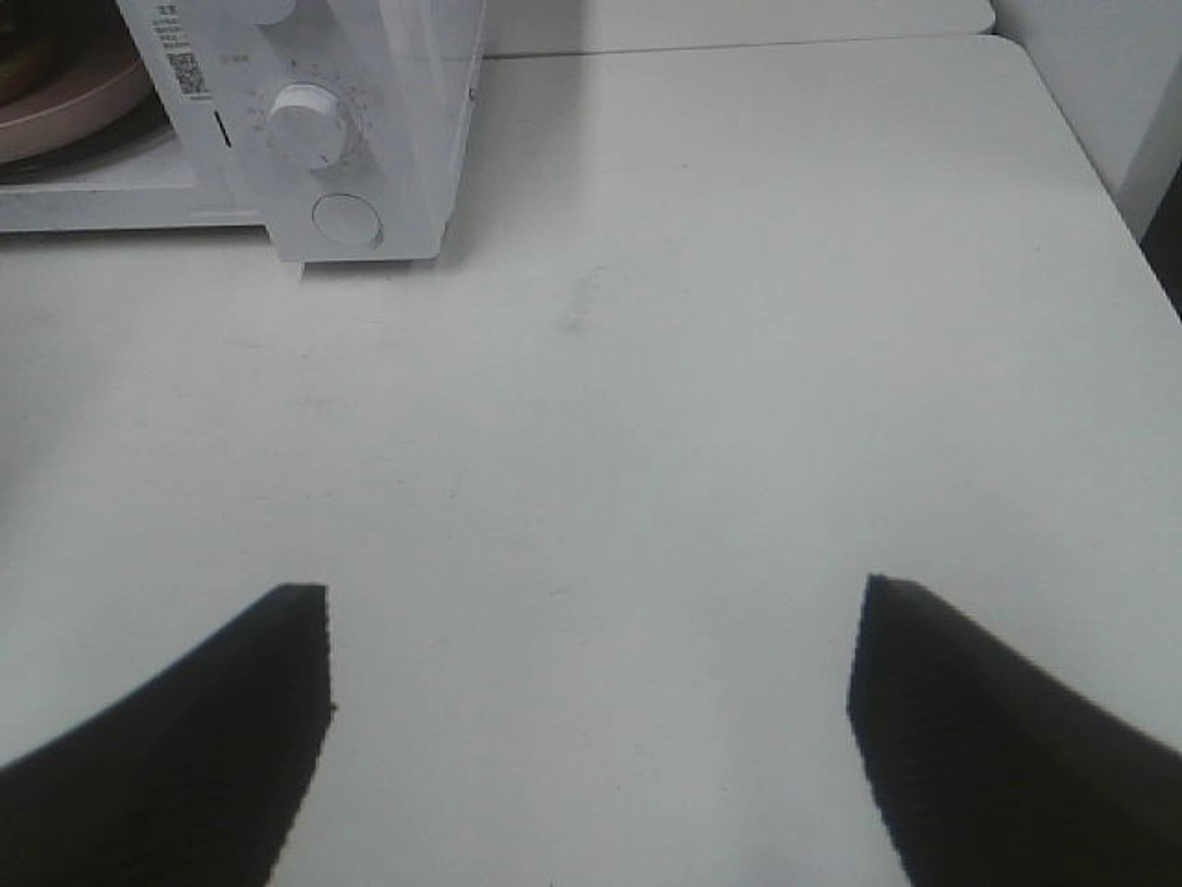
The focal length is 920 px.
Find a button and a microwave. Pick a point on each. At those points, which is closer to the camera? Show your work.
Button: at (344, 222), depth ≈ 50.2 cm
Microwave: at (396, 109), depth ≈ 44.9 cm
Comparison: 44.9 < 50.2
Closer to the camera: microwave
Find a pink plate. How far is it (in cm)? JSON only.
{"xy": [76, 95], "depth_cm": 56.8}
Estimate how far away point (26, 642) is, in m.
0.40
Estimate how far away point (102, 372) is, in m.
0.50
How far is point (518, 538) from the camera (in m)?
0.41
